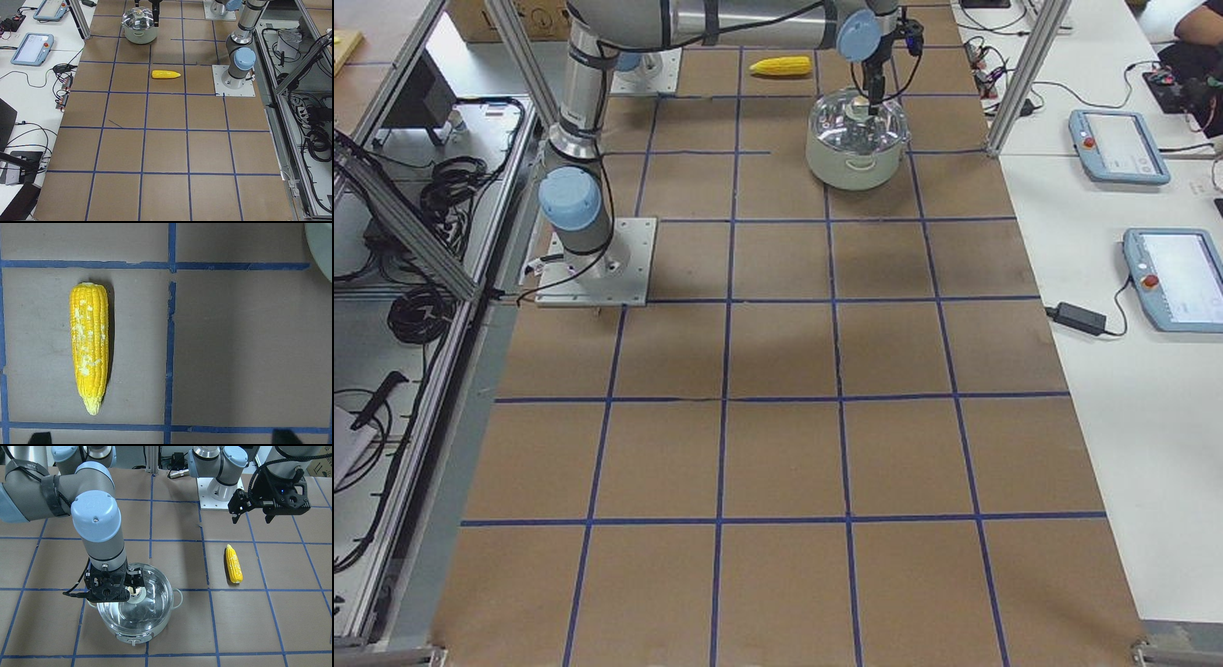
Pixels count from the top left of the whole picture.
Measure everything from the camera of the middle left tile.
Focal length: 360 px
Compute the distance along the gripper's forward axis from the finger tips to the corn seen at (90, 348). 0.313 meters
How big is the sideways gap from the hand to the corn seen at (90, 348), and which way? 0.065 meters left
